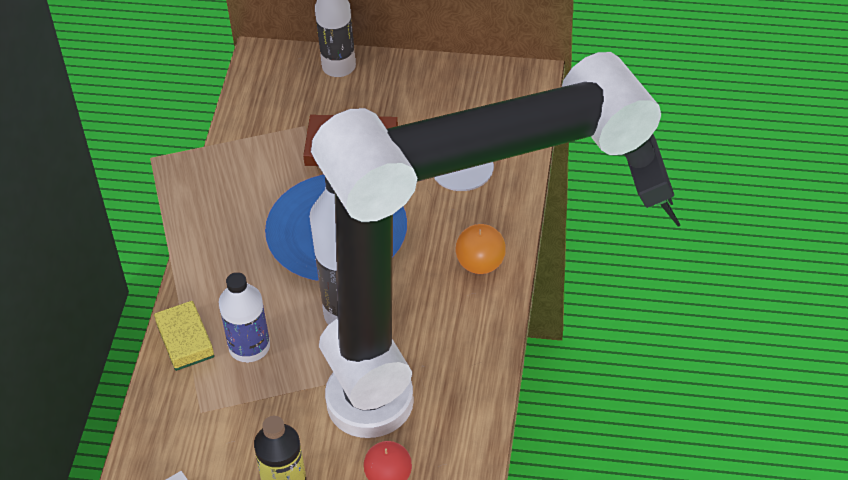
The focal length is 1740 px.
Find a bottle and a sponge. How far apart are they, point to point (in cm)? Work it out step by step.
Bottle: pixel (244, 319), depth ≈ 258.8 cm
Sponge: pixel (184, 335), depth ≈ 267.0 cm
Gap across the image ≈ 10.4 cm
Depth gap = 267.0 - 258.8 = 8.2 cm
Total distance = sqrt(gap across the image^2 + depth gap^2) = sqrt(10.4^2 + 8.2^2) = 13.2 cm
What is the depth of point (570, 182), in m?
3.976
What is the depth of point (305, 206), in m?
2.857
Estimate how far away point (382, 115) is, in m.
2.993
